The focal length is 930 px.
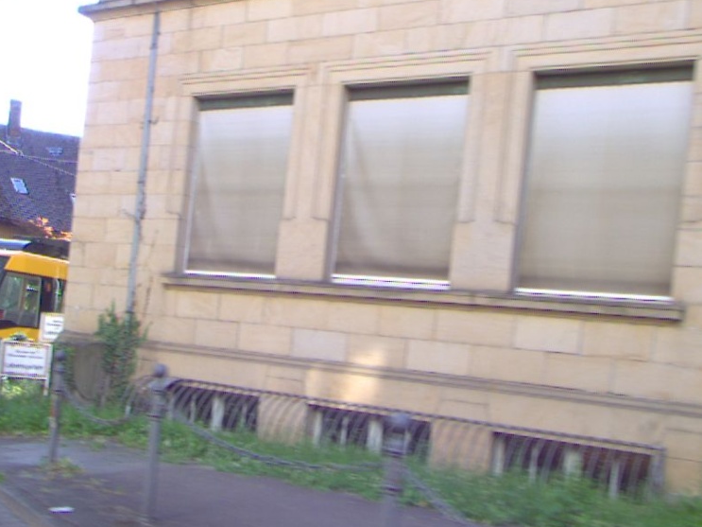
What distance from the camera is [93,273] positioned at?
14.4 meters

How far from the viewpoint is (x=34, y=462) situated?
8338mm

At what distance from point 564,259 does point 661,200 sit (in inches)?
47.2

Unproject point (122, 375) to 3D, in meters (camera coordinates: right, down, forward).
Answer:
(-3.45, 1.60, 13.73)

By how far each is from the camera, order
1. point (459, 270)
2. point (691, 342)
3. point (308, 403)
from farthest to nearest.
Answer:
point (308, 403), point (459, 270), point (691, 342)

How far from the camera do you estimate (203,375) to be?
13.0 m

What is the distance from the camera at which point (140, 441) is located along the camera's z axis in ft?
33.9

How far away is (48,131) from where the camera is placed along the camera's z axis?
4064 cm

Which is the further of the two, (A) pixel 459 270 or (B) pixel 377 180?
(B) pixel 377 180

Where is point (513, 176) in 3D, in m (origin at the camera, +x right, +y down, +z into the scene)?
(1.88, -0.95, 11.25)

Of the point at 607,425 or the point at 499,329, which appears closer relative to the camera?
the point at 607,425

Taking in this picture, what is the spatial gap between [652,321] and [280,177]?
213 inches

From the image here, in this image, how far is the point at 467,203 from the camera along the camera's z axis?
11.5 m

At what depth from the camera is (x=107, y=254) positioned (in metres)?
14.3

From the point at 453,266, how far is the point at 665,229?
238 cm

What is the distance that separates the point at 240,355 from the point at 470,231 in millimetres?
3605

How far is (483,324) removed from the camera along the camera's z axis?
1117cm

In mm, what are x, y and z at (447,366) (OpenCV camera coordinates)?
(1155, 1210, 11328)

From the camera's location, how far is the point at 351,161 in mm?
12612

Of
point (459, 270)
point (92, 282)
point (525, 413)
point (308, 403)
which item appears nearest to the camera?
point (525, 413)

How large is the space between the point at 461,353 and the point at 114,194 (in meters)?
6.21

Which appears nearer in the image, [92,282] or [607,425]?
[607,425]

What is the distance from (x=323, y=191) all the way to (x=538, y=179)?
281 cm
